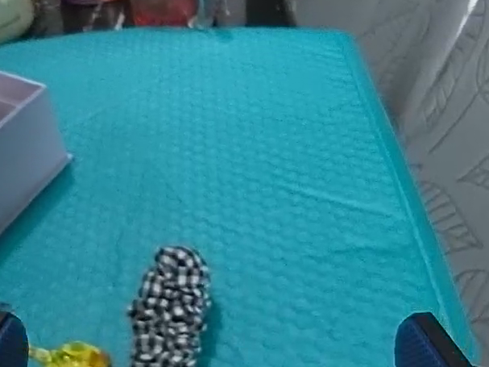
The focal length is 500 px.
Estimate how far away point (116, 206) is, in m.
0.281
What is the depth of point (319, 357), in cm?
20.6
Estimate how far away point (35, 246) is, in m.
0.262
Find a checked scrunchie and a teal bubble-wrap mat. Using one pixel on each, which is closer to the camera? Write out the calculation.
Checked scrunchie: at (164, 352), depth ≈ 19.3 cm
Teal bubble-wrap mat: at (263, 174), depth ≈ 28.8 cm
Compare the depths: 19.3 < 28.8
Closer: checked scrunchie
